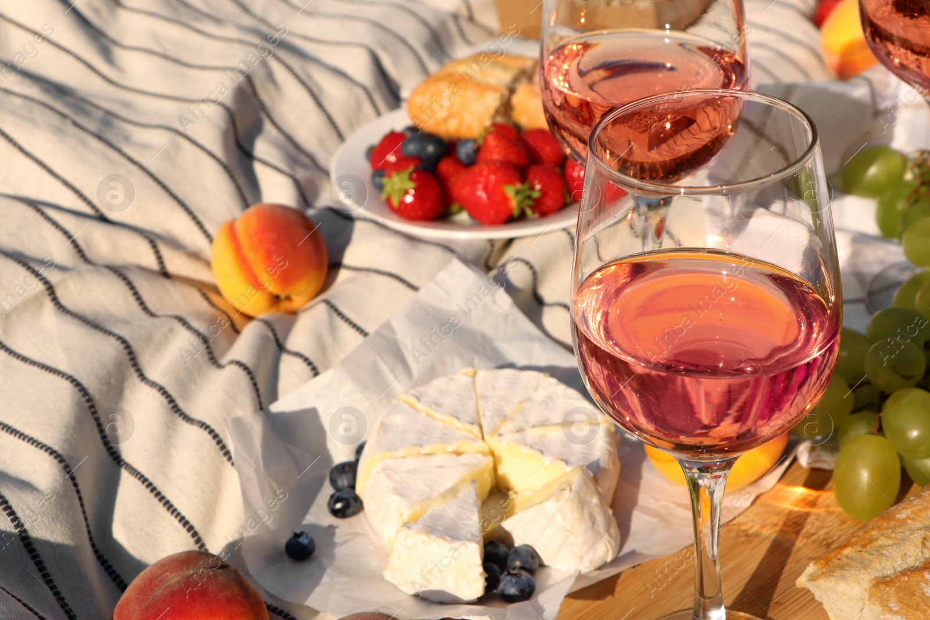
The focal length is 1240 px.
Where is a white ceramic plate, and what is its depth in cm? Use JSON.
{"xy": [372, 205], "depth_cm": 70.9}
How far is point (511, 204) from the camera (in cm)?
68.3
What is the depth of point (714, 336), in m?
0.425
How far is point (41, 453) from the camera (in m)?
0.556
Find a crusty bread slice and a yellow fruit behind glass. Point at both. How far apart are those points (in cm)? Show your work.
Crusty bread slice: at (469, 94), depth ≈ 76.2 cm
Yellow fruit behind glass: at (739, 469), depth ≈ 52.1 cm
Difference across the image ≈ 23.0 cm
Depth difference = 76.2 - 52.1 = 24.1 cm
Straight-line distance = sqrt(difference across the image^2 + depth difference^2) = sqrt(23.0^2 + 24.1^2) = 33.3 cm
